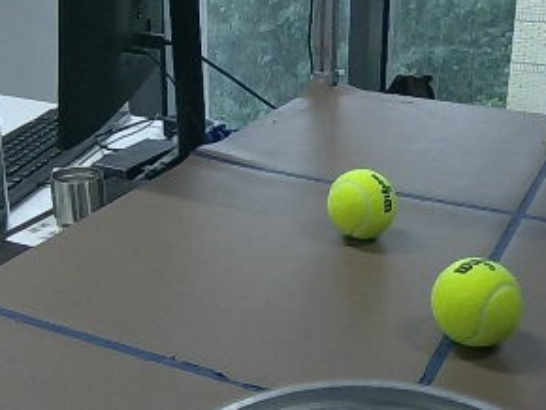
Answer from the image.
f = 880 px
From the lens, the spot at pixel x=409, y=237 is about 86.6 cm away.
Relative to the camera, the spot at pixel x=68, y=85 is deeper than the spot at pixel x=379, y=309 by 24.7 cm.
The estimated distance from the spot at pixel x=409, y=237 to the spot at pixel x=89, y=234 is 31.7 cm.
From the viewpoint of this photo, the spot at pixel x=89, y=234 is 87.4 cm away.
The z-distance from the camera to the spot at pixel x=322, y=140 is 115.4 cm.
Between the spot at pixel x=379, y=309 and the spot at pixel x=322, y=140, the distance is 45.6 cm.
Looking at the spot at pixel x=179, y=8 and the spot at pixel x=32, y=134, the one further back is the spot at pixel x=32, y=134.
